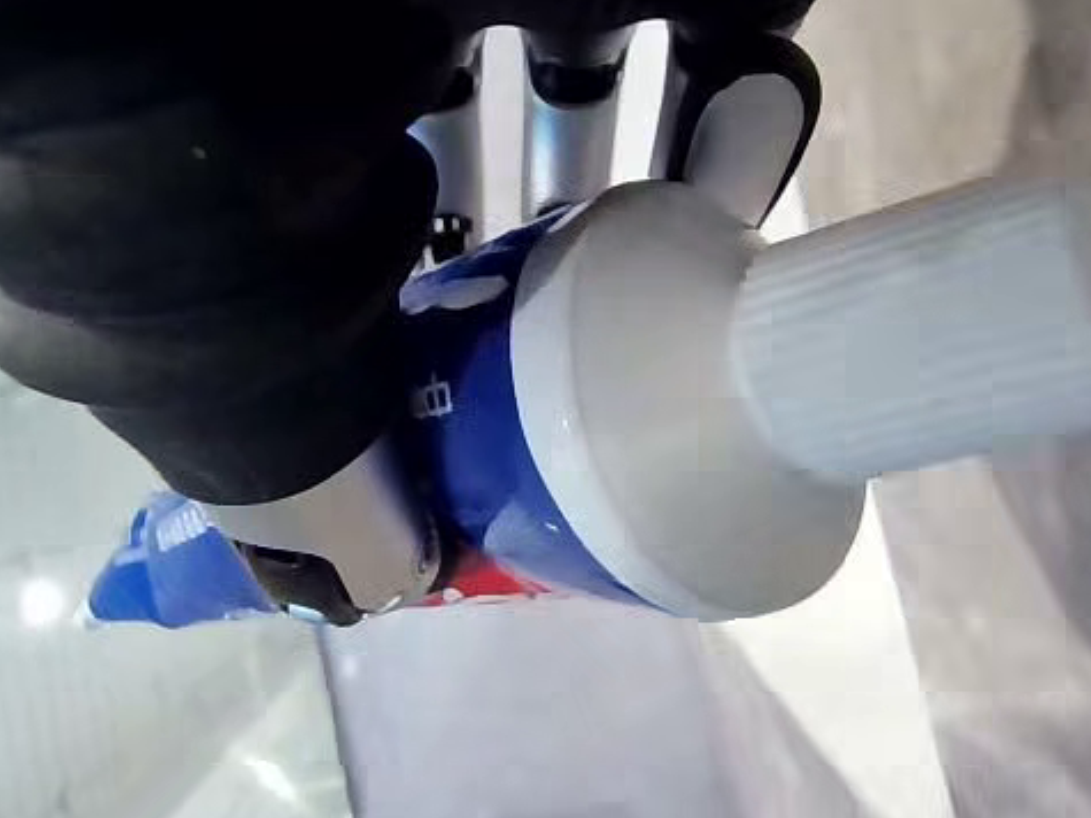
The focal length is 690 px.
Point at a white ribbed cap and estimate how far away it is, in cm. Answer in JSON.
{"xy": [972, 320], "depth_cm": 6.2}
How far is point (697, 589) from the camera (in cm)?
7.3
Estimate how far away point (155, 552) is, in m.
0.14
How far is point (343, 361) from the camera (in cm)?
6.8
